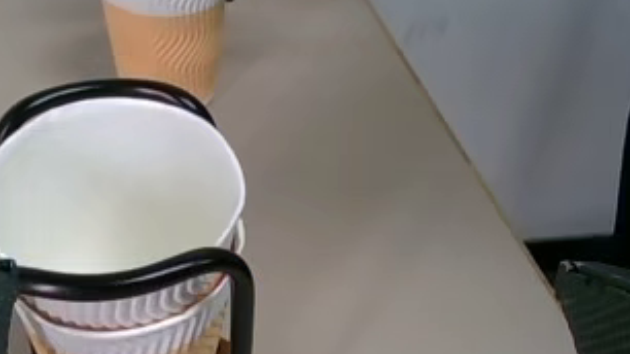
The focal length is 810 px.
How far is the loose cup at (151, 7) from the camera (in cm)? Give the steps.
True span: about 6.2 cm
Opposite edges: (101, 3), (224, 14)
Span in the image = sqrt((224 - 101)^2 + (14 - 3)^2) = 123 px
Depth = focal length * true span / span in the image = 810 * 6.2 / 123 = 40.8 cm
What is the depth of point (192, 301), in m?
0.210
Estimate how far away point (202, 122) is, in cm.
23.5
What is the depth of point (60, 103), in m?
0.236
